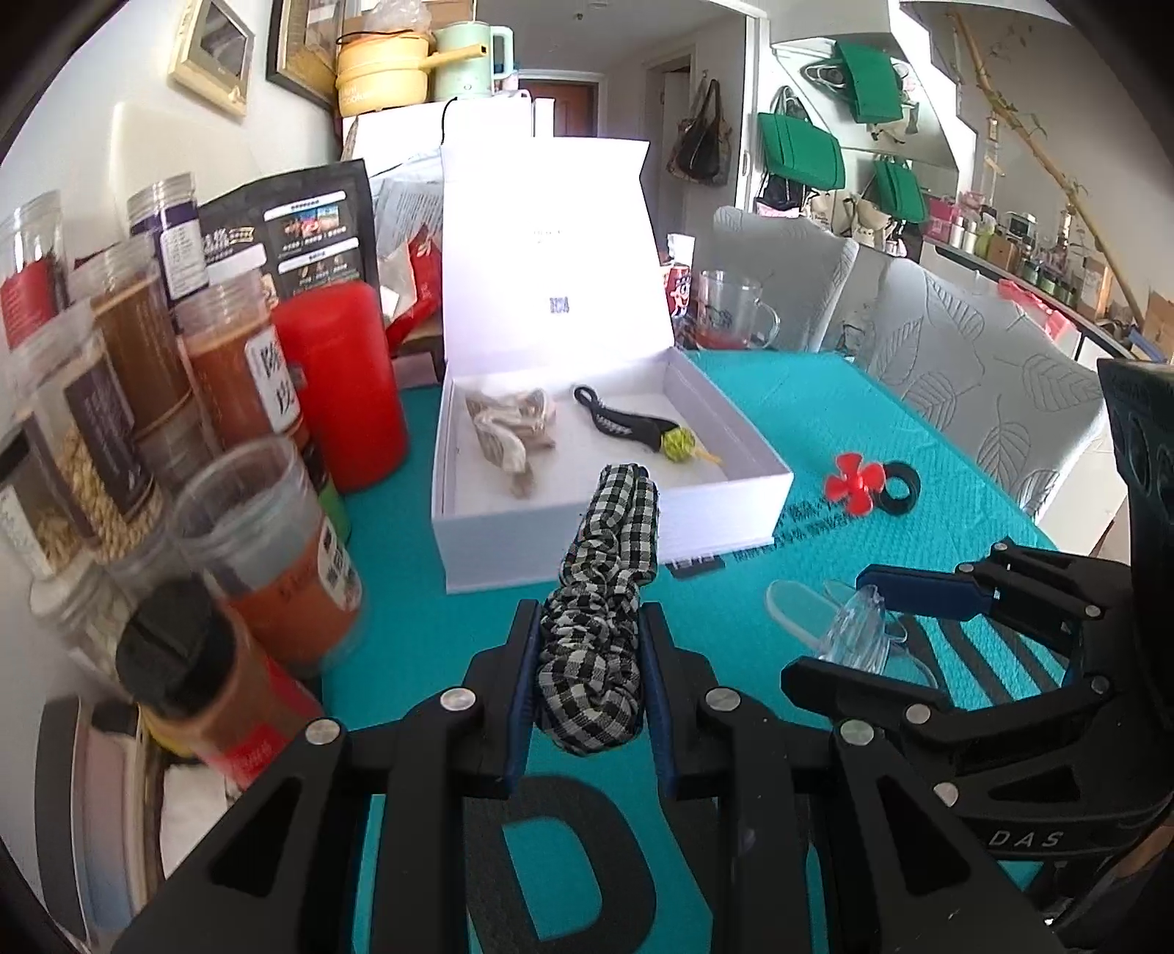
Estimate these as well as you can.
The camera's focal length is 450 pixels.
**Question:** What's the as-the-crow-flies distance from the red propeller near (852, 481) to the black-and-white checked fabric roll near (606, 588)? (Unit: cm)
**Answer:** My estimate is 29.6 cm.

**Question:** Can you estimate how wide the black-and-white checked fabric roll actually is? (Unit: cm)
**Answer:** About 2.5 cm, judging by the image.

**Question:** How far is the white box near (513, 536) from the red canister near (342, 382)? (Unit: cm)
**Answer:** They're about 16.7 cm apart.

